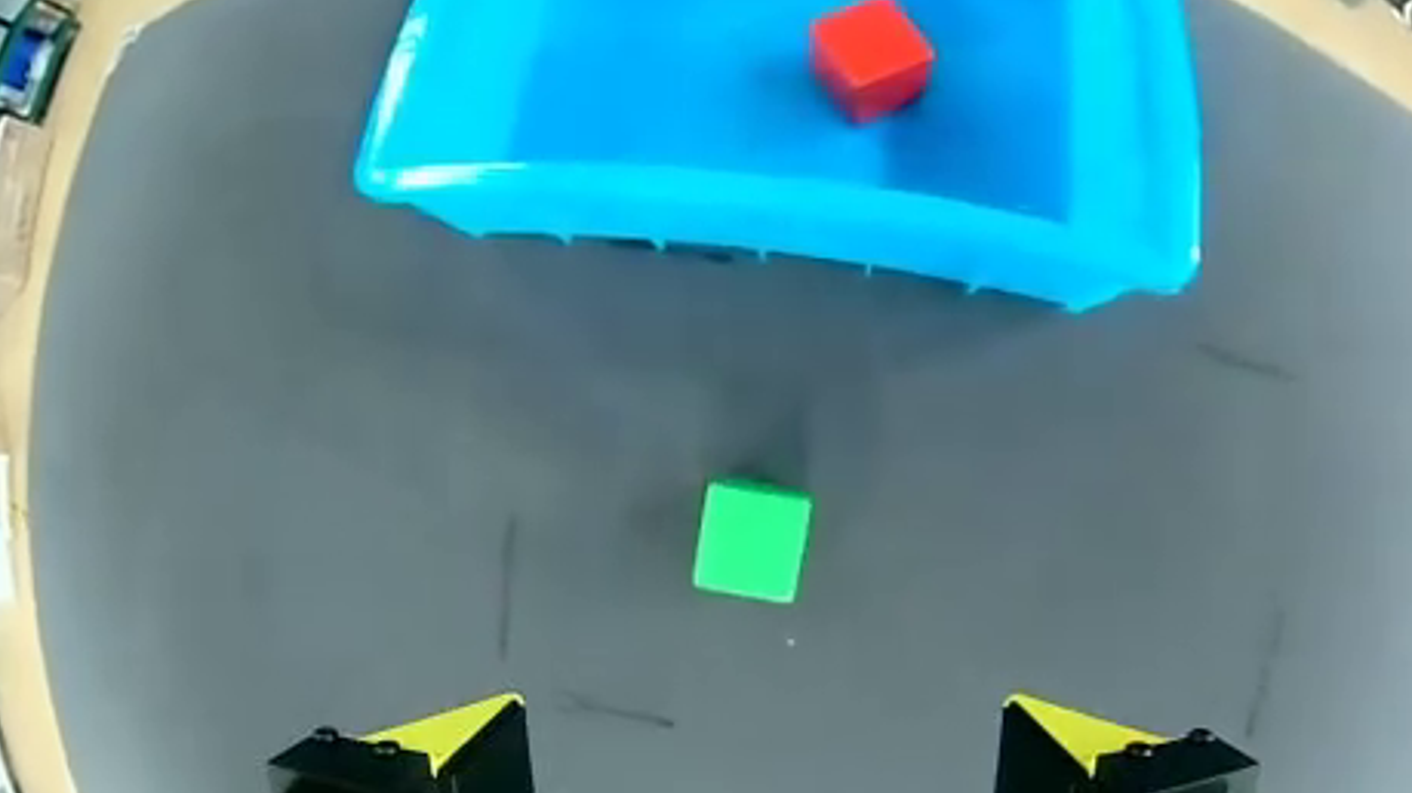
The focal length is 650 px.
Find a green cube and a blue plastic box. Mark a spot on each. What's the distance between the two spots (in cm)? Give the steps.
Green cube: at (752, 539), depth ≈ 18.3 cm
Blue plastic box: at (764, 16), depth ≈ 19.6 cm
Difference in the image plane ≈ 18.9 cm
Depth difference = 19.6 - 18.3 = 1.3 cm
Straight-line distance = sqrt(difference in the image plane^2 + depth difference^2) = sqrt(18.9^2 + 1.3^2) = 18.9 cm
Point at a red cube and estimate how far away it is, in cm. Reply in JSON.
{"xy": [875, 59], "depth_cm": 16.7}
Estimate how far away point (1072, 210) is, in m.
0.194
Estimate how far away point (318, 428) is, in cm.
21.8
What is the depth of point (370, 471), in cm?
21.8
